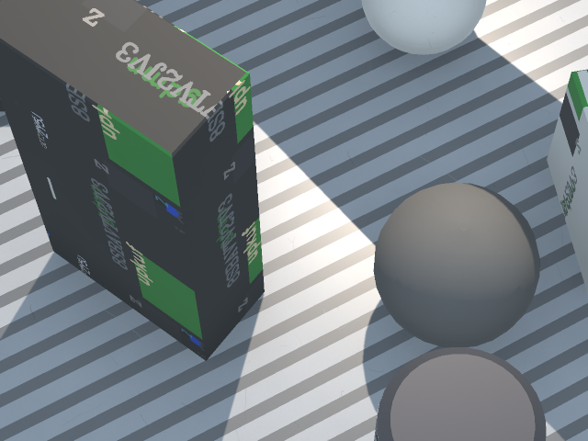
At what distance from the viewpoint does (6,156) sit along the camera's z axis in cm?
65.9

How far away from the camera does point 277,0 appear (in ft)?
2.289

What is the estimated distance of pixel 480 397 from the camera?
462mm

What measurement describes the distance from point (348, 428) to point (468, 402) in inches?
5.66

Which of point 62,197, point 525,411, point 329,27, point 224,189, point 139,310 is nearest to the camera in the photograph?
point 525,411

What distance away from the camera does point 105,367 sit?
24.09 inches

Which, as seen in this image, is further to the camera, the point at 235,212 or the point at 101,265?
the point at 101,265

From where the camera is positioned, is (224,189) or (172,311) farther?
(172,311)

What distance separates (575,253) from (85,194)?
0.217 m

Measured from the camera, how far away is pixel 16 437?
59.8cm

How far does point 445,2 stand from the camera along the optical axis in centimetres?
63.8

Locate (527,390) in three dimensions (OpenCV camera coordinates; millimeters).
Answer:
(74, 54, 464)

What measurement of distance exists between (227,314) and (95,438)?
0.073 metres

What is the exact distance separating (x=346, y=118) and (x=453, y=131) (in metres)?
0.048

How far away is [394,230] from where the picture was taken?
0.580m

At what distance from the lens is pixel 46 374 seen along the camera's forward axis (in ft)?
2.004

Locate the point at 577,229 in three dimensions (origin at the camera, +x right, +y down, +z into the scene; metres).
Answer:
(0.120, 0.004, 0.623)
